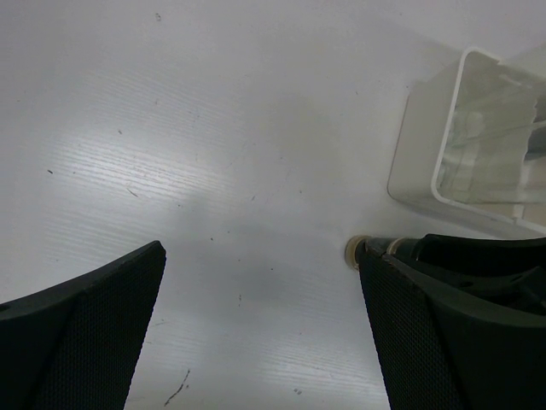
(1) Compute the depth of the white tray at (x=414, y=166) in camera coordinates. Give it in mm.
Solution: 325 millimeters from the camera.
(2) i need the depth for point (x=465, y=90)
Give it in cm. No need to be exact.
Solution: I'd estimate 35 centimeters.
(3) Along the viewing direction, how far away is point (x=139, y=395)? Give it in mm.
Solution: Looks like 316 millimeters.
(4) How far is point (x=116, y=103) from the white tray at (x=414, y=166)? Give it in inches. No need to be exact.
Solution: Looks like 11 inches.
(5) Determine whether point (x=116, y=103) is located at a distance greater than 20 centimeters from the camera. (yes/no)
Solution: Yes.
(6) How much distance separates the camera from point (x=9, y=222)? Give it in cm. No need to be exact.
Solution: 29 centimeters from the camera.
